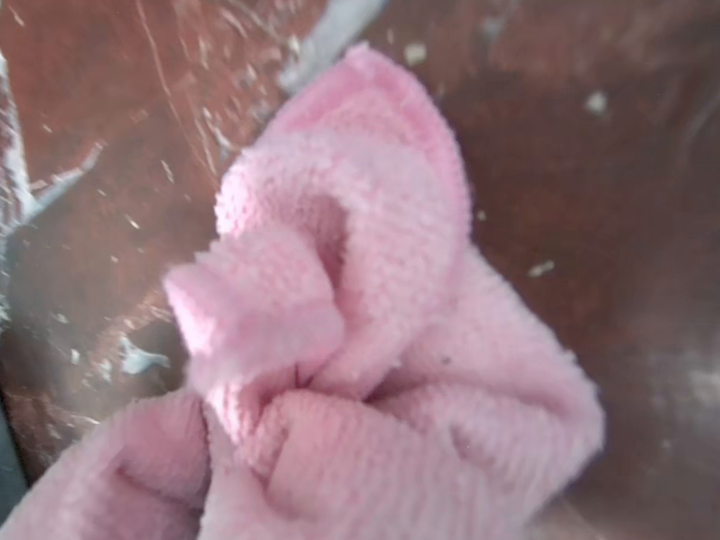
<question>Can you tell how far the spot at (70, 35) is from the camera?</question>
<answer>9.2 cm</answer>
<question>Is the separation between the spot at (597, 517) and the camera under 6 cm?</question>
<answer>No</answer>
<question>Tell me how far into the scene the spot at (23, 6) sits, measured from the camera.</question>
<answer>9.4 cm</answer>
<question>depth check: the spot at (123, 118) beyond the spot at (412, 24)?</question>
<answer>Yes</answer>
